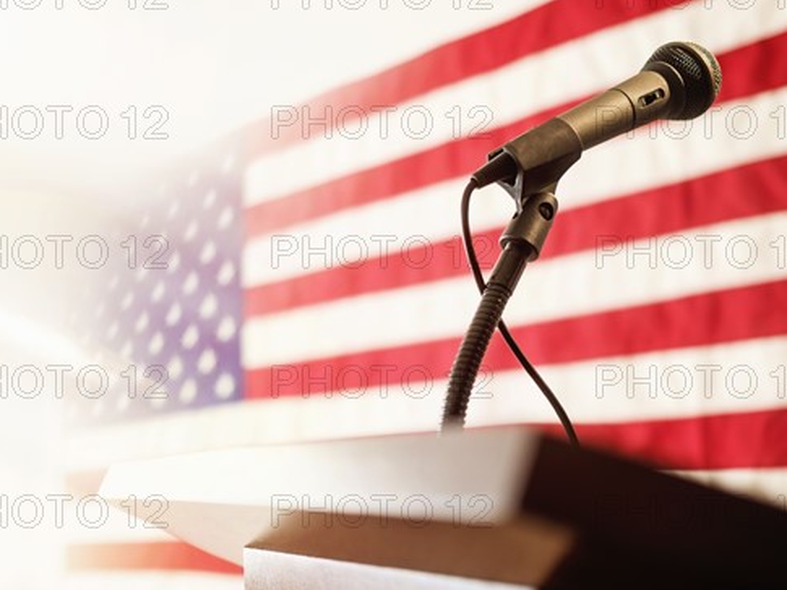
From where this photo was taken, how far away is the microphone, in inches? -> 38.8
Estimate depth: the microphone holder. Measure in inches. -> 34.7
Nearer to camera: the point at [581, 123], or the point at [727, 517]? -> point at [727, 517]
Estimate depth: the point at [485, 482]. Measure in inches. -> 23.1
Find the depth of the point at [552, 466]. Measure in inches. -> 23.3
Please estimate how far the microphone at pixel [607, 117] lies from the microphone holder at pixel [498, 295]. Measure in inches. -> 7.2
